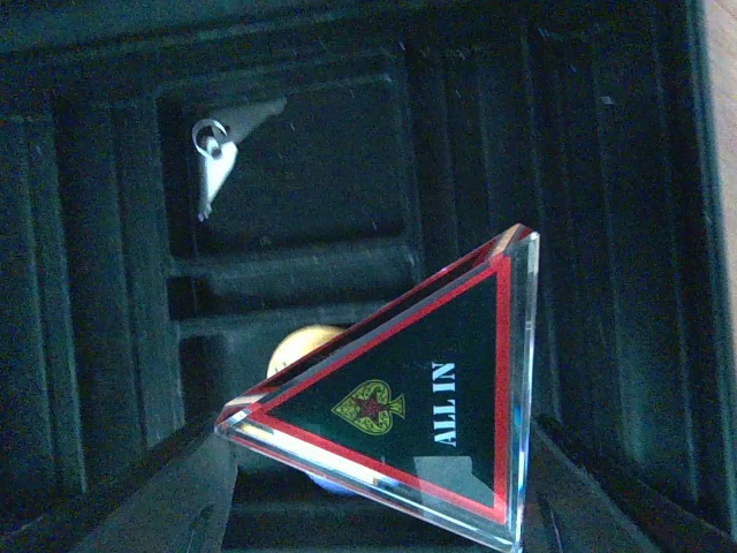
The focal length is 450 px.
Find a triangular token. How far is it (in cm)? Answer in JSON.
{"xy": [405, 411], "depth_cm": 8.6}
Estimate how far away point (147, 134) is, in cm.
19.0
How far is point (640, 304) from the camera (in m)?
0.17
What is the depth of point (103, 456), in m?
0.19
